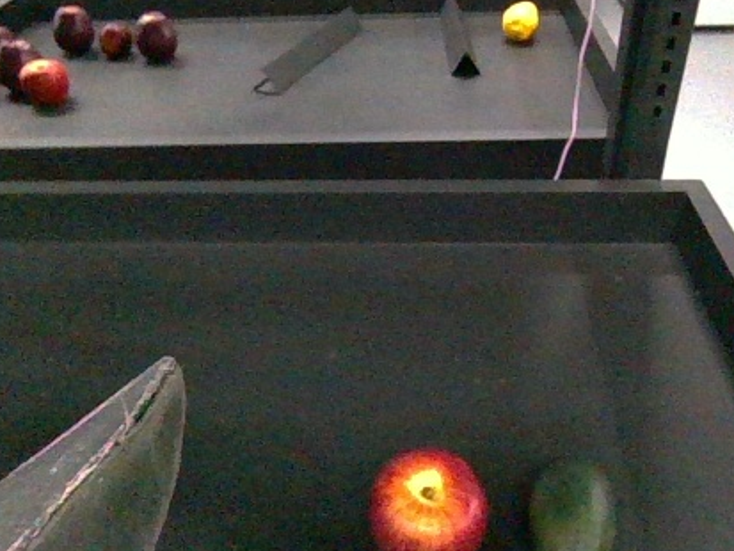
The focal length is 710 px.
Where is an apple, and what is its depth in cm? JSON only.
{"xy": [430, 514], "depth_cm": 45.5}
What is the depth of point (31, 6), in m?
1.455
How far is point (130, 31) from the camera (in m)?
1.304
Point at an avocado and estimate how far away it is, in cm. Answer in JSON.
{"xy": [574, 528], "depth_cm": 46.7}
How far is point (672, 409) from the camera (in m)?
0.601
